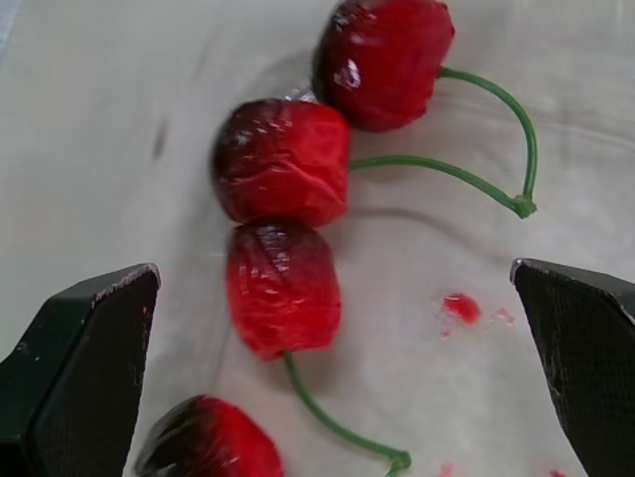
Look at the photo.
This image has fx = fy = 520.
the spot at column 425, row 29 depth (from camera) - 4 in
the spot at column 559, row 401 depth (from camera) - 3 in
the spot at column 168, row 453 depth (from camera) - 4 in
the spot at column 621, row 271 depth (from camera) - 5 in
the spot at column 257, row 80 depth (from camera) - 5 in
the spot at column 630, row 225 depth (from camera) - 5 in
